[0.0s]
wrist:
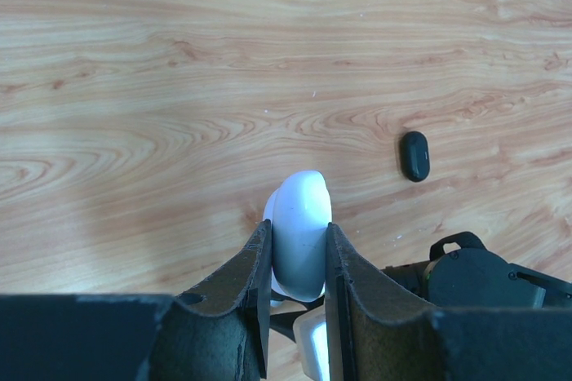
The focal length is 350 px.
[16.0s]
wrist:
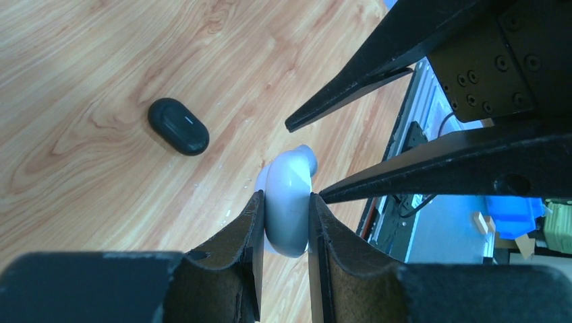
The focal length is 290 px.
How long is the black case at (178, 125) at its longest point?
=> 6.6 centimetres.
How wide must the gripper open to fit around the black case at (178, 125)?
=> 3.8 centimetres.
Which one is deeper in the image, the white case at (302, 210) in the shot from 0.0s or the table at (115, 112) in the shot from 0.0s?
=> The table.
